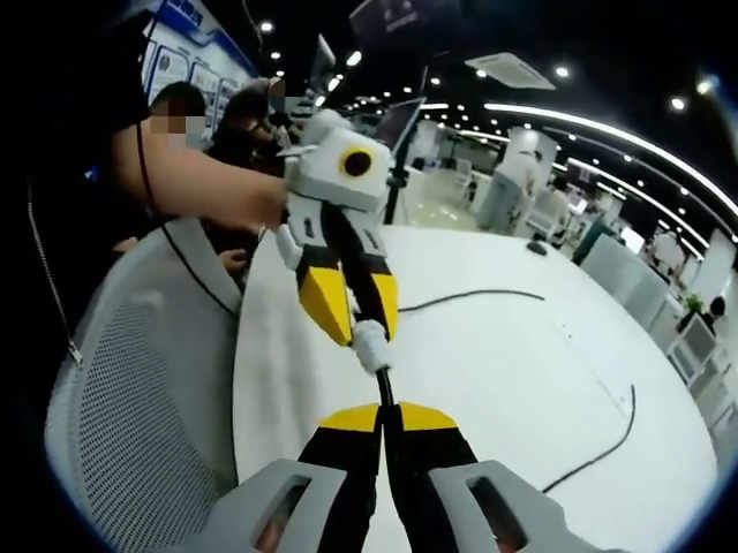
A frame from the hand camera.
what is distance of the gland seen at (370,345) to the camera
12.9 centimeters

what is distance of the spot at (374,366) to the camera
12.3 centimeters

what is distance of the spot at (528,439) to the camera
21.9 centimeters

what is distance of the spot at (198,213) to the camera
23.0 centimeters

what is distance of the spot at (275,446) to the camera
18.5 centimeters

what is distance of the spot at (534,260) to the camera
71.0 centimeters

